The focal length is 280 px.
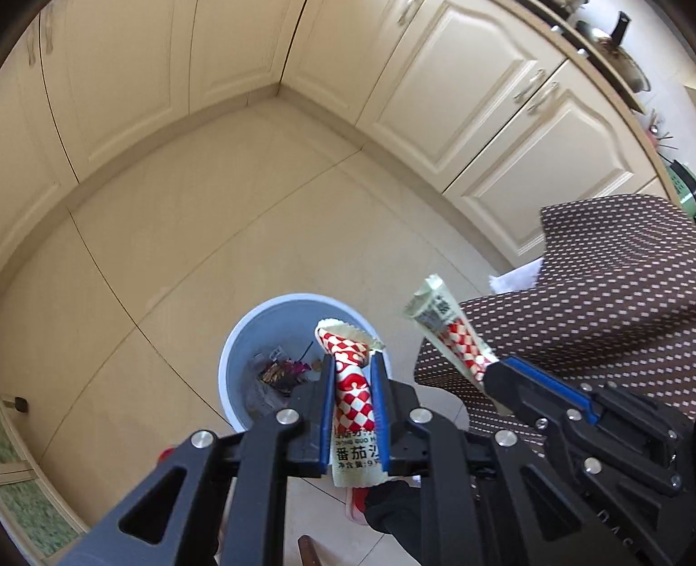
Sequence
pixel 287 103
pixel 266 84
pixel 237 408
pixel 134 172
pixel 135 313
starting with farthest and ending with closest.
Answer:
pixel 287 103
pixel 266 84
pixel 134 172
pixel 135 313
pixel 237 408

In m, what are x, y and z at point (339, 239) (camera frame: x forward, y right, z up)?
(0.771, -0.024, 0.121)

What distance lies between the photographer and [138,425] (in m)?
0.41

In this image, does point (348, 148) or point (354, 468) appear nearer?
point (354, 468)

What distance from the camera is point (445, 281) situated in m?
0.85

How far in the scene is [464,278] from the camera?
2.912 ft

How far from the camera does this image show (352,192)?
0.86 metres

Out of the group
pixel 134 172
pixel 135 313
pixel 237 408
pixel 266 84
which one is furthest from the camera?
pixel 266 84

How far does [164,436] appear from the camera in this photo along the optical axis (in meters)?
0.42

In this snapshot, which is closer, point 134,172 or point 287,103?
point 134,172

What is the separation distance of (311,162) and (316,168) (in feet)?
0.11

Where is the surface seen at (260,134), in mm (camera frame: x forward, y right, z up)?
(851, -308, 528)

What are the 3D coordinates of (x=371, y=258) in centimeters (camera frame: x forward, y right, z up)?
(78.4, 6.8, 6.9)

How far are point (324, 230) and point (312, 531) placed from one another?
2.542ft

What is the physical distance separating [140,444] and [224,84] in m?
1.07

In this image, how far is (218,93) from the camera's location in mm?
722

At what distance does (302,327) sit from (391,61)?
0.82 meters

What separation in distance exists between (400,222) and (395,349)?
1.368ft

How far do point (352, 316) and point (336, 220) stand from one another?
0.45 m

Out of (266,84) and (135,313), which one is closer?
(135,313)

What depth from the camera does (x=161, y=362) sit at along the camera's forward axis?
484 millimetres

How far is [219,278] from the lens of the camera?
1.996ft

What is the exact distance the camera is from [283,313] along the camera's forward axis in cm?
41.1
